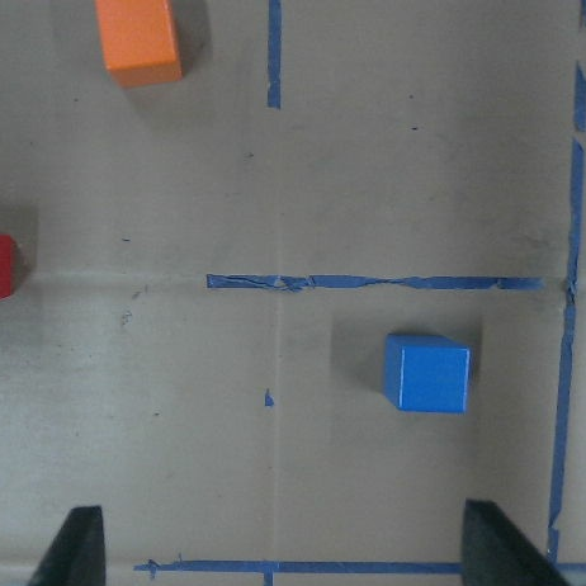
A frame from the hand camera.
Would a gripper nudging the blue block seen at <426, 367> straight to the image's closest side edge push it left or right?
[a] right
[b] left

[a] right

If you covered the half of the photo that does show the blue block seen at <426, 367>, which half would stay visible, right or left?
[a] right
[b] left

[b] left

